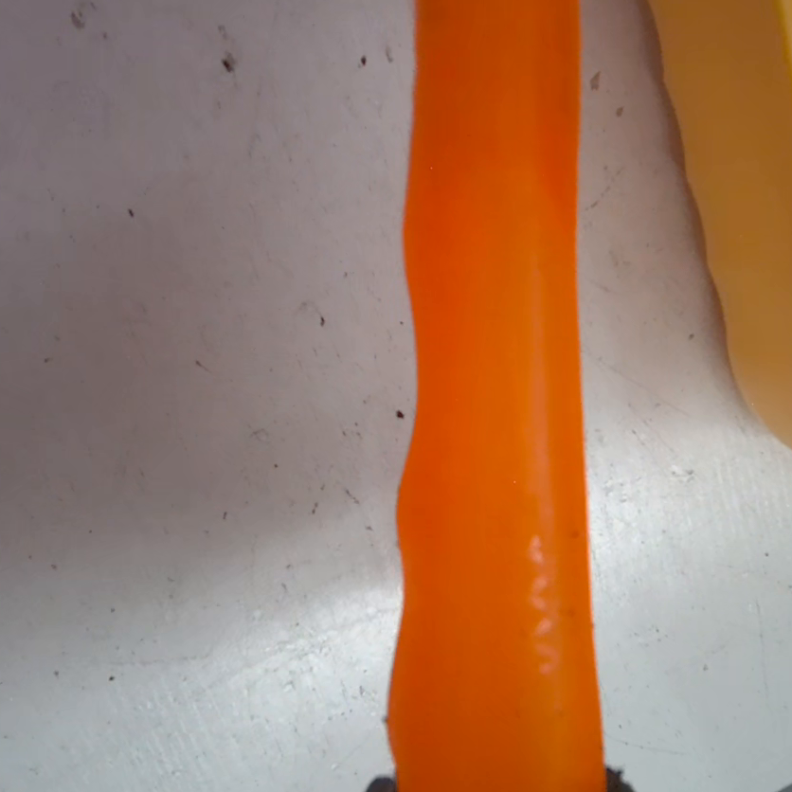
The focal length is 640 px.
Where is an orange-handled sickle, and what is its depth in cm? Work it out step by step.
Location: (495, 689)
Endpoints: (405, 467), (583, 464)
Apparent span = sqrt((583 - 405)**2 + (467 - 464)**2) = 178 px
Actual span ~ 2.0 cm
Depth = focal length * actual span / apparent span = 640 * 2.0 / 178 = 7.2 cm
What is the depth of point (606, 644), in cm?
19.3
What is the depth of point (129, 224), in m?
0.15
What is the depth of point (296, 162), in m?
0.15
